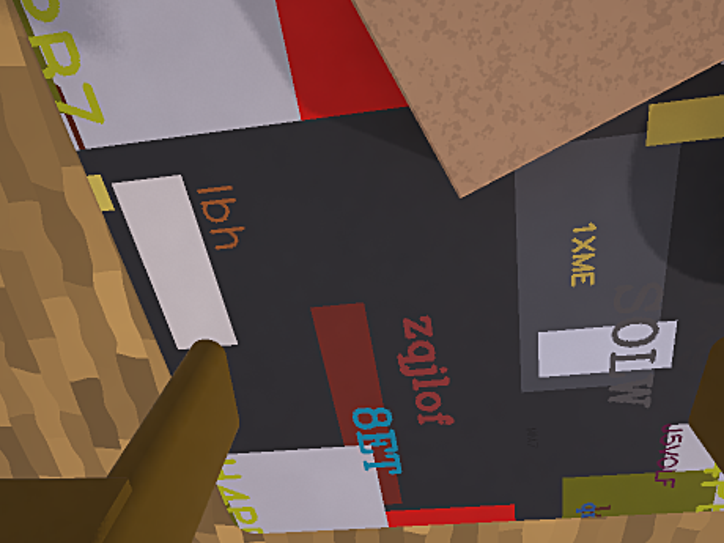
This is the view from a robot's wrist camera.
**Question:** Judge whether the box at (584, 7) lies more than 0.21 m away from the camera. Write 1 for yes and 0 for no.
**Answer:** 0

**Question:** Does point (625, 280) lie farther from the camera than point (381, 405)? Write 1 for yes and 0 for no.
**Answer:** 0

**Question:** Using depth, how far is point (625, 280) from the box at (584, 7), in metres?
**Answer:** ~0.101 m

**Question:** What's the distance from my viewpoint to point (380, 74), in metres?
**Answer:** Close to 0.156 m.

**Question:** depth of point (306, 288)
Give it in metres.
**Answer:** 0.194 m or so.

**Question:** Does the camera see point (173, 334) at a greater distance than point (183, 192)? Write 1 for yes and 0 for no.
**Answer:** 1

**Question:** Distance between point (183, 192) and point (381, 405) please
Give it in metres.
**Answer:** It's about 0.115 m.

